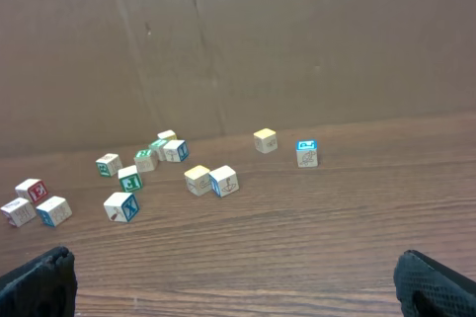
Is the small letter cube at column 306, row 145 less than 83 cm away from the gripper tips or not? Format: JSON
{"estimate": true}
